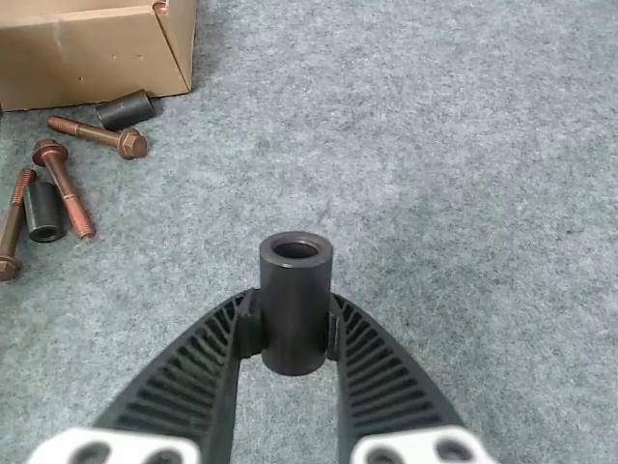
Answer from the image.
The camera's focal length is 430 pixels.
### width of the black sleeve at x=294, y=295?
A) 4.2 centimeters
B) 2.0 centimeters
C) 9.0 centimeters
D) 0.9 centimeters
B

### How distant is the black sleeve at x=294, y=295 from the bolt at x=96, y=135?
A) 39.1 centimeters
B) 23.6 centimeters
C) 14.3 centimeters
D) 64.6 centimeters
B

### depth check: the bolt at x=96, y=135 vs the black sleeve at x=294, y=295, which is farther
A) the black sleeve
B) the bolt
B

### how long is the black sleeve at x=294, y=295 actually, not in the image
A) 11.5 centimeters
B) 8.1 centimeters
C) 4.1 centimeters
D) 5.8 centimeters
C

